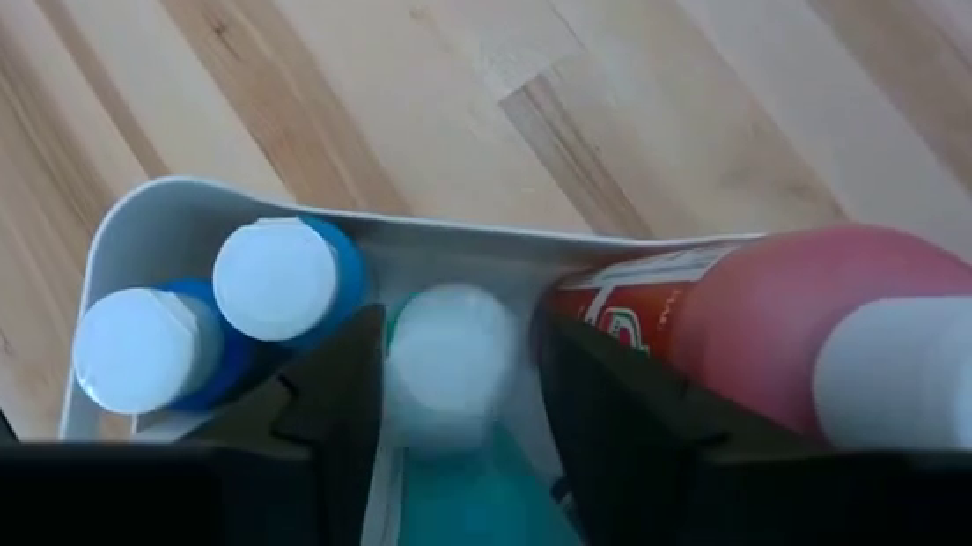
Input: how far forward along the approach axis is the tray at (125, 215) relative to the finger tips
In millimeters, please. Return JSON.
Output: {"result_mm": 46}
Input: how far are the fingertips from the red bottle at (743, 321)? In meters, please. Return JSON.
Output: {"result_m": 0.046}
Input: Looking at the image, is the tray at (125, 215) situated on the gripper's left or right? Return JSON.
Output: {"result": "left"}
